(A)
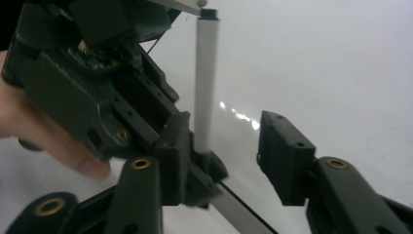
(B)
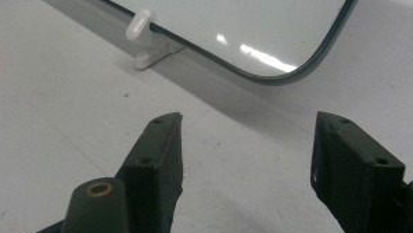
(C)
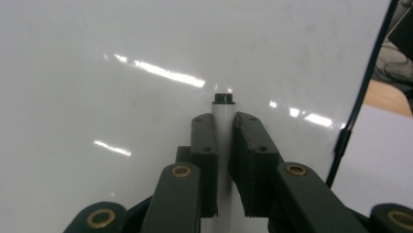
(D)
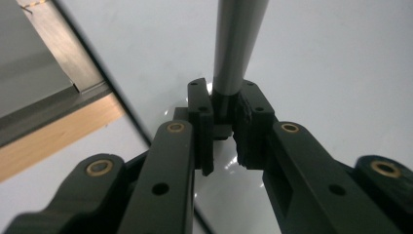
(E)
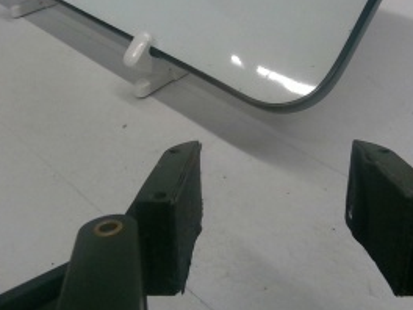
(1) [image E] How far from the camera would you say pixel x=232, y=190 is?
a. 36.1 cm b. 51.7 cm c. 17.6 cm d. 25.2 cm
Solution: c.
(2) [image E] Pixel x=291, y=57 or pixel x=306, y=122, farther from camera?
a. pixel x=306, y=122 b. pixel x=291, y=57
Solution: a.
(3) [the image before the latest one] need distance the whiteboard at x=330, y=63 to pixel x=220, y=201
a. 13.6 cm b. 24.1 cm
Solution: a.
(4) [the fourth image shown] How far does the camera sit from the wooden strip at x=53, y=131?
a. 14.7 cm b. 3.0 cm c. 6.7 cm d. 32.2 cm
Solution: d.
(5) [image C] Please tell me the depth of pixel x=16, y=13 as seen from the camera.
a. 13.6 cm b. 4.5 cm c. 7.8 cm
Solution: a.
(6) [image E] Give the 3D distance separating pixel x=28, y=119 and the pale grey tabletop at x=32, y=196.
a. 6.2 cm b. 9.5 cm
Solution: a.
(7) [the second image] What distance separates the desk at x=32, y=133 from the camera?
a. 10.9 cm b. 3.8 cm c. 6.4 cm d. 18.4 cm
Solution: d.
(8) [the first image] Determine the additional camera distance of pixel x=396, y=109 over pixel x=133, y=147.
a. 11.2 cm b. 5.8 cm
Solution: b.
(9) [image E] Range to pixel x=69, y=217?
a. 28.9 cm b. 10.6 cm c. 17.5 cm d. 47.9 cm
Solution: c.
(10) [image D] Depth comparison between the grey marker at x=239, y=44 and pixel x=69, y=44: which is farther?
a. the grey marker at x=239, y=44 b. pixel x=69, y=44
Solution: b.
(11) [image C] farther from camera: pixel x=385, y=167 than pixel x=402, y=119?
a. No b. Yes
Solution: a.
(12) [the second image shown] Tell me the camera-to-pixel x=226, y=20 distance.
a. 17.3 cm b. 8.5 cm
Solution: a.
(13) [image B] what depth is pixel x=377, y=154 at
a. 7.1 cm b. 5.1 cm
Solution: a.
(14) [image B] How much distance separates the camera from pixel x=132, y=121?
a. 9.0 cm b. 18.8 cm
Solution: b.
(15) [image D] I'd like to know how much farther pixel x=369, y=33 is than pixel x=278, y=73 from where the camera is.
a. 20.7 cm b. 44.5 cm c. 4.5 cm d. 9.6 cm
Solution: c.
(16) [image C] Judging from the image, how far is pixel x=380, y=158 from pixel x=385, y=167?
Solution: 1.1 cm
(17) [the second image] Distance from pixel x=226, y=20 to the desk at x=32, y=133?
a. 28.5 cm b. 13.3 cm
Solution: b.
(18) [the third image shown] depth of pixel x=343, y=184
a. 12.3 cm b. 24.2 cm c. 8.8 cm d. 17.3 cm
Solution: b.
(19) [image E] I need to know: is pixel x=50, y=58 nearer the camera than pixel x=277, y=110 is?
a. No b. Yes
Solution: a.
